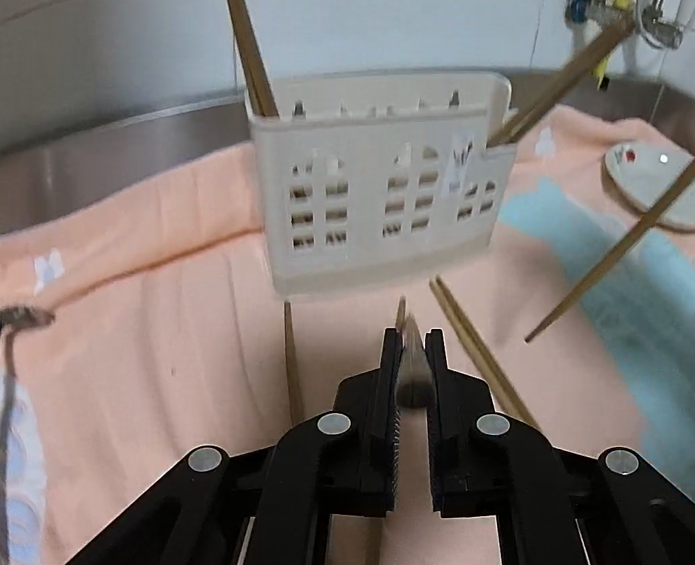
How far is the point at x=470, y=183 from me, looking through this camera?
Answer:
Looks like 280 millimeters.
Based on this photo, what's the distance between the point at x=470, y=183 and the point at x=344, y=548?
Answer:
That's roughly 246 millimeters.
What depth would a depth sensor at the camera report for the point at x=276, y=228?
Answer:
Close to 264 millimeters.
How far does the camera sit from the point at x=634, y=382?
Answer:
249 millimeters or so.
